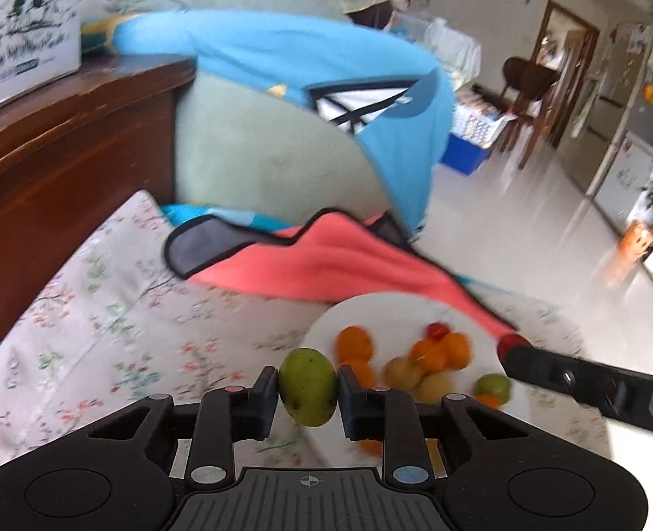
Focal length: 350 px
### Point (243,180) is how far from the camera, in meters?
0.411 m.

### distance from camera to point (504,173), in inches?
78.2 in.

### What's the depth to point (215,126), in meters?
0.375 m.

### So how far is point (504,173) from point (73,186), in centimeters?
229.0 cm.

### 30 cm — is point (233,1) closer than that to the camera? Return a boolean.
False

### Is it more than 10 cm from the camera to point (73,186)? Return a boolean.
True

